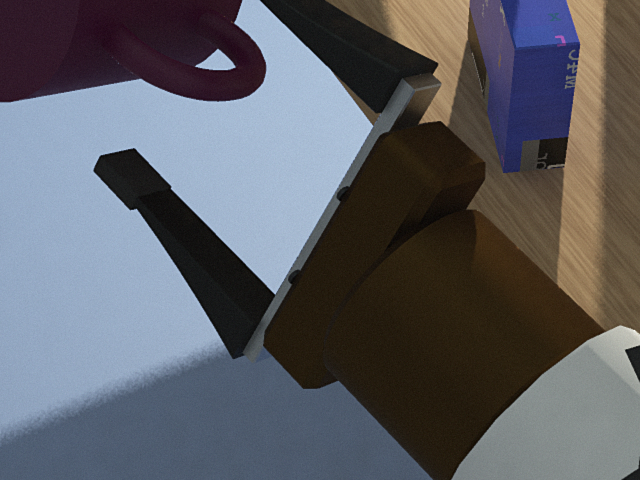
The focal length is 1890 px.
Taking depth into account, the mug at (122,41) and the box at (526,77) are 10.4 in apart.
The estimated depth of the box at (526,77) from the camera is 31.6 in.
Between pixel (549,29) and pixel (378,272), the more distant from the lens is pixel (549,29).
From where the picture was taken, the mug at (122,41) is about 23.0 in away.
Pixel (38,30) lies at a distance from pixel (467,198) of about 5.7 in.
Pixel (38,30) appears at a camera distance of 23.1 in.
